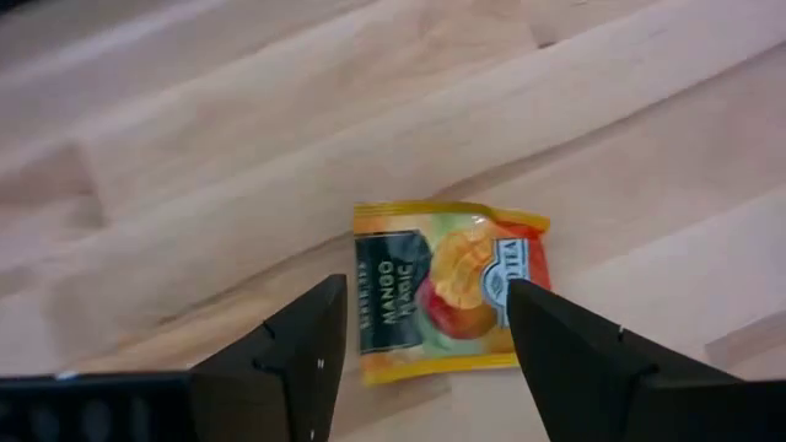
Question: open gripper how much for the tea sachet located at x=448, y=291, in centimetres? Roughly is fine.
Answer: About 7 centimetres

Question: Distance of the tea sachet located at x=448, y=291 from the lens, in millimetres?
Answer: About 147 millimetres

